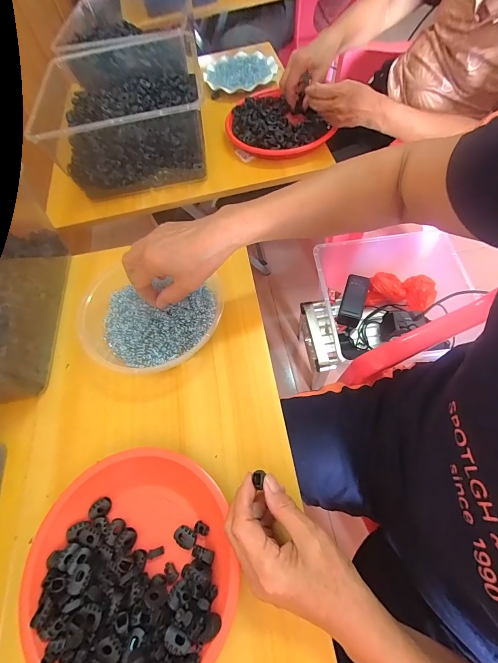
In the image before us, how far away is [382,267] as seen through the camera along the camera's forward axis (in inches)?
29.81

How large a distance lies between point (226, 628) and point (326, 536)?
11.3 centimetres

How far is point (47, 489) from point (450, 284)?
0.859 metres

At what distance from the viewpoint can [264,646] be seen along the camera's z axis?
0.856 feet

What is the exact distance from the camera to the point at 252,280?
0.455 metres

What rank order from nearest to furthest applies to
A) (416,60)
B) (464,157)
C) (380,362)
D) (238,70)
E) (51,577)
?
(464,157) < (51,577) < (380,362) < (416,60) < (238,70)

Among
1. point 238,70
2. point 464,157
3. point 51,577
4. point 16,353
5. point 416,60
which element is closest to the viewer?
point 464,157

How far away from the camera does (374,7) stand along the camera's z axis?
0.644 m

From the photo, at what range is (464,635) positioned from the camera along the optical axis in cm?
29.9

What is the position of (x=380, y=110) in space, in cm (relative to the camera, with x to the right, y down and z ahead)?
(24.4, -40.9, 55.7)

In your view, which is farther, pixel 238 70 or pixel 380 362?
pixel 238 70

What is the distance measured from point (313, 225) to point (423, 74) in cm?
56.7

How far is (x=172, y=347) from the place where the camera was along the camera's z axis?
387 mm

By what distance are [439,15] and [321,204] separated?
0.647m

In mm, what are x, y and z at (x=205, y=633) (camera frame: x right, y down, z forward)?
(-35, 248, 247)

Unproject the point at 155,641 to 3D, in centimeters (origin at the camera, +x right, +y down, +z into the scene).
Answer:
(-7.6, 25.3, 24.5)

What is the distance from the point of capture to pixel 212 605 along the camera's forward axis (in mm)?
261

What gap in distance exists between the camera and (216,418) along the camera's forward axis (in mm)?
357

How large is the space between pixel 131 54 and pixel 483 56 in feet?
2.282

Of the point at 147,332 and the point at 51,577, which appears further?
the point at 147,332

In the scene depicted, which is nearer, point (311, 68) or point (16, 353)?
point (16, 353)

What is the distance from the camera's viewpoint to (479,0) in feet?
1.738

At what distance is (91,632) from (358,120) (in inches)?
31.80
